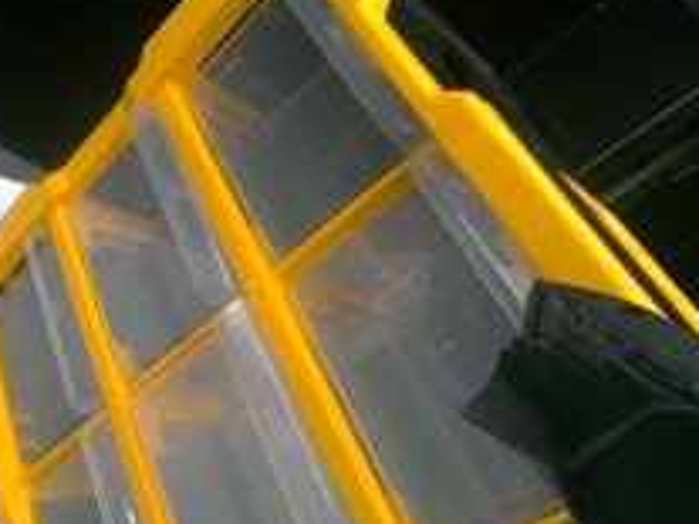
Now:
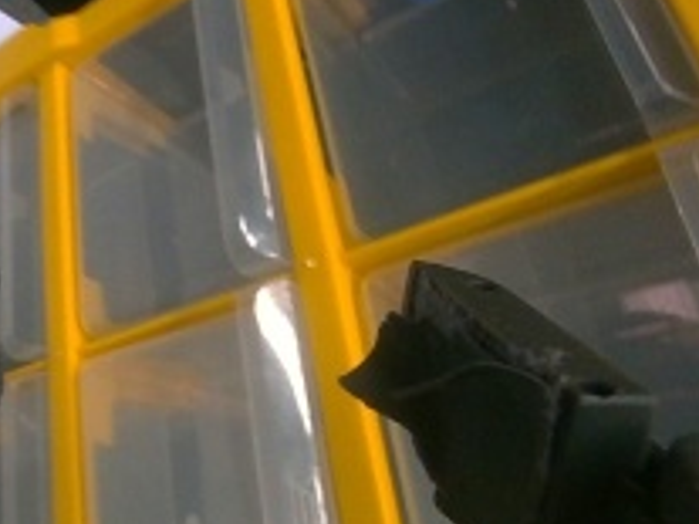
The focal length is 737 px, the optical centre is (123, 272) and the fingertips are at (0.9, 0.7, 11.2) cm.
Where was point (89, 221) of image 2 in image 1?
[109, 306]
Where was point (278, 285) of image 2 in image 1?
[236, 305]
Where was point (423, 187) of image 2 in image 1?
[311, 218]
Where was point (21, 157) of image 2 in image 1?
[50, 275]
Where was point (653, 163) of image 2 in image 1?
[415, 168]
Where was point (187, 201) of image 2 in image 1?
[176, 274]
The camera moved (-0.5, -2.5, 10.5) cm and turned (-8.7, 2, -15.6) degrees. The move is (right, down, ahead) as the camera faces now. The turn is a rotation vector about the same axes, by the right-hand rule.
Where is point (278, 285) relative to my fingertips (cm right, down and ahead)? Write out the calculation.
Same point in image 1: (236, 305)
Lens distortion: small
Corrected for the turn = (236, 305) rotated by (8.7, -2, 15.6) degrees = (212, 220)
Shift in x = 212 - 278 = -66 px
Pixels from centre = 212 - 123 = 89 px
Depth = (focal length · move right - pixels from centre · move ahead) / shift = (737 · (-0.5) - 89 · 10.5) / (-66) = (-368.5 - 934.5) / (-66) = -1303 / (-66) = 19.7 cm
Right of the camera = (x - centre x) · depth / focal length = (278 - 123) · 19.7 / 737 = 4.1 cm
Down from the camera = (y - centre y) · depth / focal length = (285 - 272) · 19.7 / 737 = 0.3 cm
Offset = (right, down, depth) - fingertips = (4.1, 0.3, 19.7) - (0.9, 0.7, 11.2) = (3.2, -0.4, 8.5) cm
If I closed now, would that point be between the fingertips? no
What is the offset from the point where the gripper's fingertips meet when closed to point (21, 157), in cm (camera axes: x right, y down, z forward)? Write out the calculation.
Same point in image 1: (50, 275)
Lens distortion: small, but the parallax is too slight for a reliable depth
Depth ≈ 29.0 cm
Right of the camera = (x - centre x) · depth / focal length = (21 - 123) · 29.0 / 737 = -4.0 cm
Down from the camera = (y - centre y) · depth / focal length = (157 - 272) · 29.0 / 737 = -4.5 cm
Offset = (right, down, depth) - fingertips = (-4.0, -4.5, 29.0) - (0.9, 0.7, 11.2) = (-4.9, -5.2, 17.8) cm
If I closed now, would that point be between the fingertips? no
